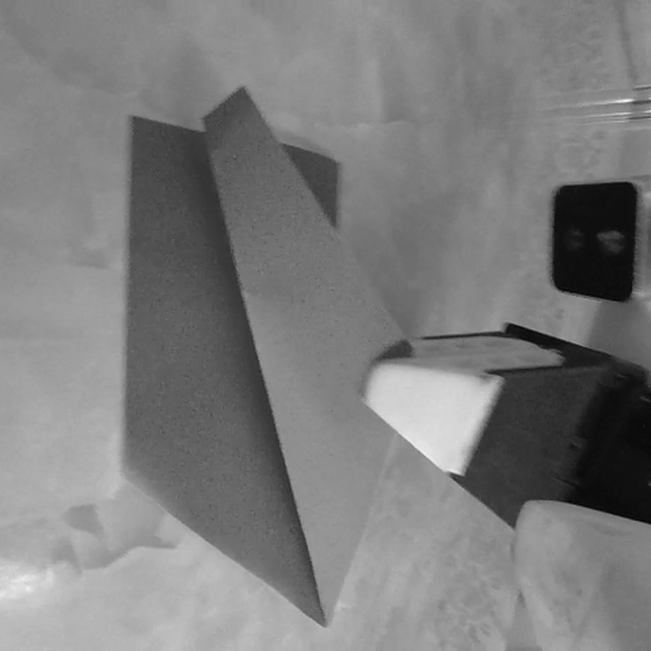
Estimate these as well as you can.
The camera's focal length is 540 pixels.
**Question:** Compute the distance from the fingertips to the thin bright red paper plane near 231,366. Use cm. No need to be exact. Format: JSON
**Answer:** {"result_cm": 9}

